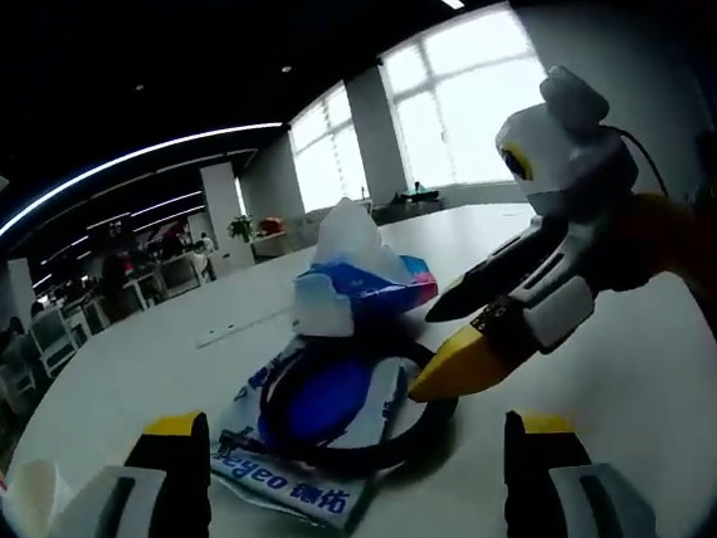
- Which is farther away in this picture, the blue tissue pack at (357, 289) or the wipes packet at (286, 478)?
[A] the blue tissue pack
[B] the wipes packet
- A
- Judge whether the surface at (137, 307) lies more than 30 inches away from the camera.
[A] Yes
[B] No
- A
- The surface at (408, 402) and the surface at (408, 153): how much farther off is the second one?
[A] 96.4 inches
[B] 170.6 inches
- A
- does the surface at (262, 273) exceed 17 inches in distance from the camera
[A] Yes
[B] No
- A
